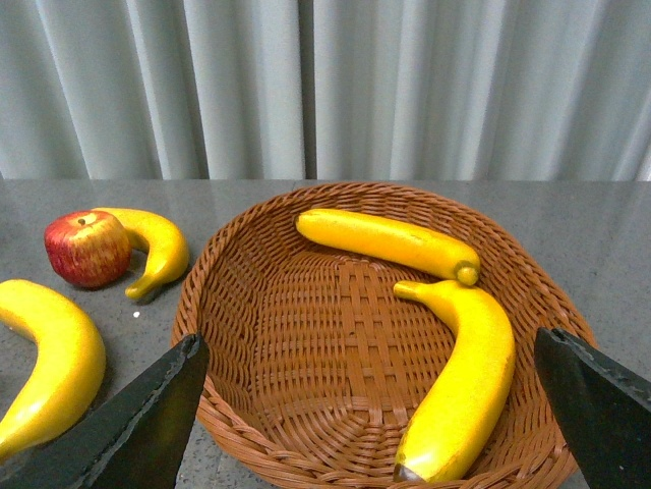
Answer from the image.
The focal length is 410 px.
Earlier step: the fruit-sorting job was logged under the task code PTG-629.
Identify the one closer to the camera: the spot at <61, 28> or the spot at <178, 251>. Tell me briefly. The spot at <178, 251>, by the look of it.
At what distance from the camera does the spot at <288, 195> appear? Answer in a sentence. It's about 41.9 centimetres away.
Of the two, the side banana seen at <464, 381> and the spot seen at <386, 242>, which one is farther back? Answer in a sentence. It would be the spot seen at <386, 242>.
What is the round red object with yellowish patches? An apple
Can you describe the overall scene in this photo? A brown woven basket sits on a grey speckled surface with two bananas inside it. To its left are two more bananas and an apple, and a pale curtain hangs in the background. Dark gripper fingers reach in from the lower left and right edges.
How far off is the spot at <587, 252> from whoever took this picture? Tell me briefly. Approximately 45.0 centimetres.
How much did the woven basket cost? Can't tell from the photo
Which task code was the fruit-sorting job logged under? The fruit-sorting job was logged under task code PTG-629.
